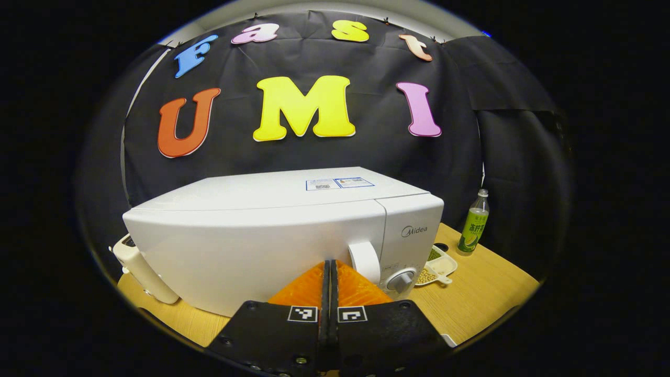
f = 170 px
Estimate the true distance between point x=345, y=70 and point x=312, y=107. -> 0.240 m
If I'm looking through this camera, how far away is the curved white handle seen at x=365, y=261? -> 0.121 m
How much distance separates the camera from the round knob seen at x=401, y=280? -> 0.157 m
